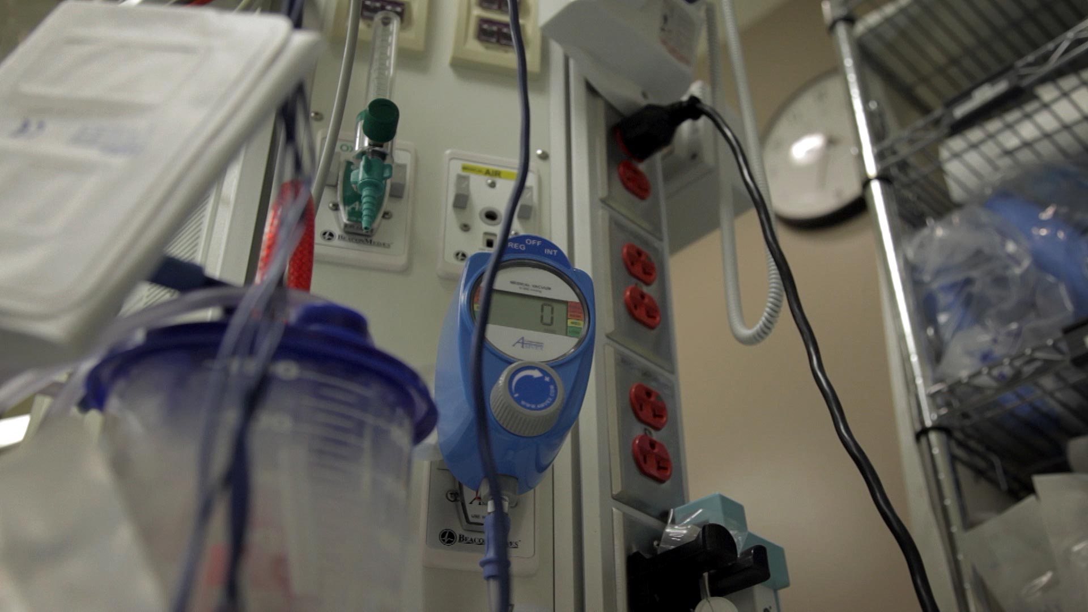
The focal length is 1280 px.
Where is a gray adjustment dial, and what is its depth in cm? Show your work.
Position in the image: (527, 399)
Endpoints: (510, 432), (543, 364)
Size in pixels = √((543 − 510)² + (432 − 364)²) = 76 px
Actual size ≈ 4.1 cm
Distance = focal length × actual size / size in pixels = 1280 × 4.1 / 76 = 69.1 cm
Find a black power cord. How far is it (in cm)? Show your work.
Position in the image: (820, 370)
Endpoints: (698, 100), (929, 610)
Size in pixels = √((929 − 698)² + (610 − 100)²) = 560 px
Actual size ≈ 34.0 cm
Distance = focal length × actual size / size in pixels = 1280 × 34.0 / 560 = 77.7 cm
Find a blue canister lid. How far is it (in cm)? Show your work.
Position in the image: (298, 339)
Endpoints: (106, 358), (425, 385)
Size in pixels = √((425 − 106)² + (385 − 358)²) = 320 px
Actual size ≈ 13.3 cm
Distance = focal length × actual size / size in pixels = 1280 × 13.3 / 320 = 53.2 cm
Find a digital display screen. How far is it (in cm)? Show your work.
Position in the image: (528, 313)
Endpoints: (491, 306), (566, 319)
Size in pixels = √((566 − 491)² + (319 − 306)²) = 76 px
Actual size ≈ 4.5 cm
Distance = focal length × actual size / size in pixels = 1280 × 4.5 / 76 = 75.8 cm
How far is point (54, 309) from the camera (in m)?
0.46
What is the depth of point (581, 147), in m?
0.98
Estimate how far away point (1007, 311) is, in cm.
116.8
